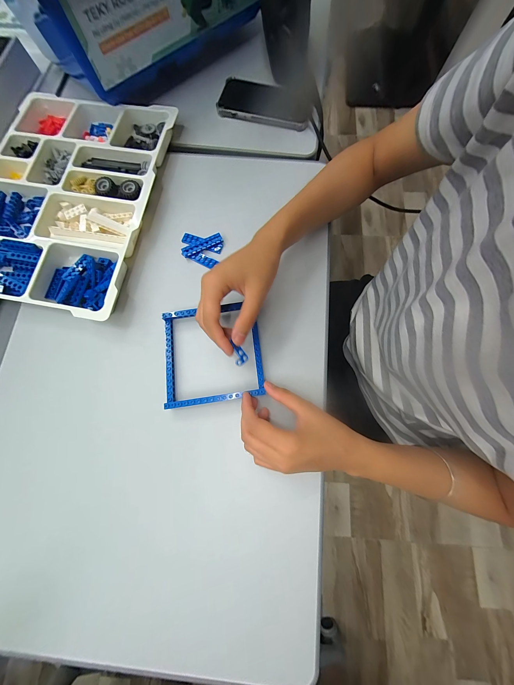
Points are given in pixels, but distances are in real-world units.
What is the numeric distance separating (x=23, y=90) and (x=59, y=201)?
0.244 m

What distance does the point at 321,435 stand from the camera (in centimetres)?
24.4

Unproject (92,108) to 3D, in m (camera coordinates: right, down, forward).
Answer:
(-0.274, -0.391, 0.388)

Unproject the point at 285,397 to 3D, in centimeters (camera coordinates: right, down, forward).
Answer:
(3.3, 6.5, 27.5)

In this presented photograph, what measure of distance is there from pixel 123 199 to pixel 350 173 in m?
0.327

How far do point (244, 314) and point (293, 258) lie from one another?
0.444 ft

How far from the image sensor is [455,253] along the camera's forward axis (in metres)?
0.232

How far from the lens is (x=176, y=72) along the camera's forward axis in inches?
16.43

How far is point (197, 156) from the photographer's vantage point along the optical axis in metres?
0.397

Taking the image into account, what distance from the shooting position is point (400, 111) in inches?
46.88

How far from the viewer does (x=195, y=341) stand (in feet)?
1.070

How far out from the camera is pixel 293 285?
1.126 feet

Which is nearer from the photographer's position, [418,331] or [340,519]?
[418,331]

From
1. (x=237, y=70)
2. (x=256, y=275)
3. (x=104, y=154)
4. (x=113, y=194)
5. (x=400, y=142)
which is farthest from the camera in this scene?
(x=237, y=70)

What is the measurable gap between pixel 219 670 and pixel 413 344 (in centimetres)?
41.4

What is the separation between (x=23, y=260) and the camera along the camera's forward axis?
327mm

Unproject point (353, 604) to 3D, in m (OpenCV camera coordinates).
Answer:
(0.306, 0.834, 0.739)

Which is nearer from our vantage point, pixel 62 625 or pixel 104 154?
pixel 62 625

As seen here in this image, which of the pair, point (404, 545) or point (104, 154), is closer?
point (104, 154)

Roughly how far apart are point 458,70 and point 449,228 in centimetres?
13.5

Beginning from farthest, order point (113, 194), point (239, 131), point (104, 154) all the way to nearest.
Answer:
point (239, 131)
point (104, 154)
point (113, 194)

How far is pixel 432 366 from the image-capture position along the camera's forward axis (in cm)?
25.0

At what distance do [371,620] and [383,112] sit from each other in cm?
204.4
